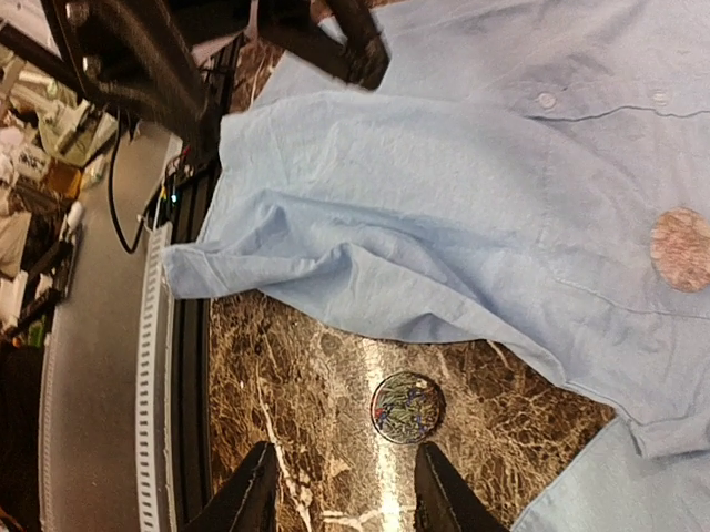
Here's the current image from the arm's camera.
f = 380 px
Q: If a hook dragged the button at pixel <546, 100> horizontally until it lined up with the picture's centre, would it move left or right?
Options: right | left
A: left
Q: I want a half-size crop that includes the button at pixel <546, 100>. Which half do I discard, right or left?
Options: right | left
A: left
